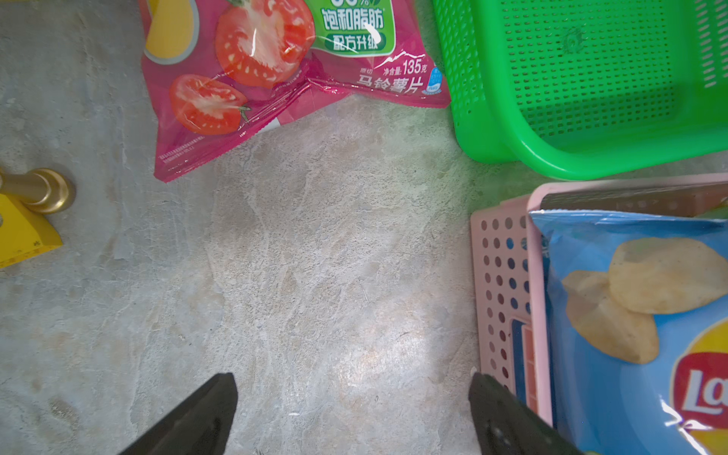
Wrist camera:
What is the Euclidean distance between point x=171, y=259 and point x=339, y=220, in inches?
5.5 inches

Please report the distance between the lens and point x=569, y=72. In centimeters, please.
27.3 centimeters

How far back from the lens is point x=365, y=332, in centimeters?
23.2 centimeters

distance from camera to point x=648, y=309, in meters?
0.133 meters

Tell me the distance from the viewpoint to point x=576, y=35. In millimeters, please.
274 millimeters

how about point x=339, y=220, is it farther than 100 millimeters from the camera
yes

